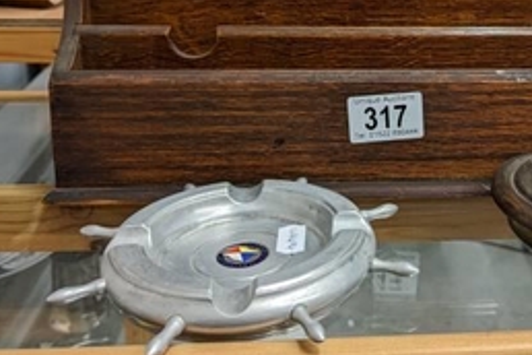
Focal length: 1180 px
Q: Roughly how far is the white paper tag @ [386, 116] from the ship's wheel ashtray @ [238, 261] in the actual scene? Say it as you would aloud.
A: Eleven centimetres.
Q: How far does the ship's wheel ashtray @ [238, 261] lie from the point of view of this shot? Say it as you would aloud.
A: Fifty-one centimetres.
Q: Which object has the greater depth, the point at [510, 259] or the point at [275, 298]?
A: The point at [510, 259].
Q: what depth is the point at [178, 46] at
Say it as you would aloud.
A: Fifty-nine centimetres.
